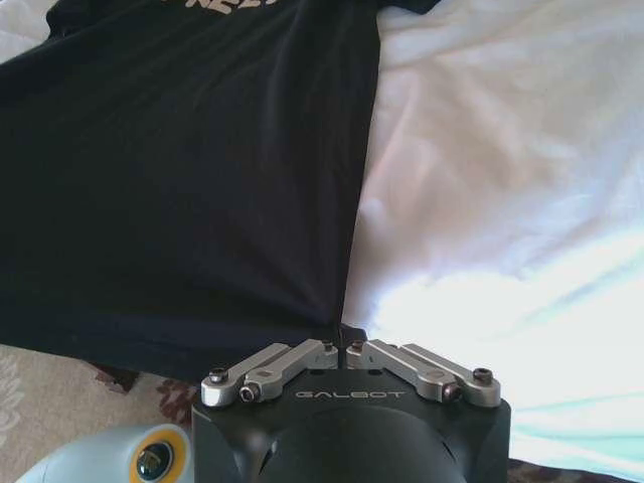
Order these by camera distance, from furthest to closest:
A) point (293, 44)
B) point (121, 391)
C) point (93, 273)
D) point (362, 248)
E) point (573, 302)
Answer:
point (121, 391)
point (293, 44)
point (93, 273)
point (362, 248)
point (573, 302)

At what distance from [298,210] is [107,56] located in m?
0.327

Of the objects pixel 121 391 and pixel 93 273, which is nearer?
pixel 93 273

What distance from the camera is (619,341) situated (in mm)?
219

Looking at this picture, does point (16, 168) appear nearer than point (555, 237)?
No

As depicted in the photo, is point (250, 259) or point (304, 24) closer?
point (250, 259)

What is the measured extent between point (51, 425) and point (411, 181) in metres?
1.113

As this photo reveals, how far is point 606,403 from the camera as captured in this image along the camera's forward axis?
9.36 inches

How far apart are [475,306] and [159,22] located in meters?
0.473

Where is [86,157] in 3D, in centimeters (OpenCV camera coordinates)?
(-21.2, -8.0, 35.9)

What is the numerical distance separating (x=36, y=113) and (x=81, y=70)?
6.8 centimetres

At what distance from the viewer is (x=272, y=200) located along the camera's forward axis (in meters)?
0.292

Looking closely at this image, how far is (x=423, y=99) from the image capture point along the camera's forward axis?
299 mm

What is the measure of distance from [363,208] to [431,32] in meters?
0.194

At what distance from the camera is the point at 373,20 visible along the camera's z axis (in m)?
0.365

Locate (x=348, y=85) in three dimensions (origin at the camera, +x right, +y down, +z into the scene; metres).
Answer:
(0.026, -0.130, 0.320)

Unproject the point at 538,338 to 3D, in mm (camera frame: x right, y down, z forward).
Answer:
(133, 57, 235)

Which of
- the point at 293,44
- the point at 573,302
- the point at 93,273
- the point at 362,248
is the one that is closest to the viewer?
the point at 573,302

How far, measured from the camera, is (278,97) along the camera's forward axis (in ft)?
1.051

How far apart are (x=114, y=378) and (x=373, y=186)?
935 mm

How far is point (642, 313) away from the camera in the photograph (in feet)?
0.698

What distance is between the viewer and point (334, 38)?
13.43 inches

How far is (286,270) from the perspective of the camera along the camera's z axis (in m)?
0.272
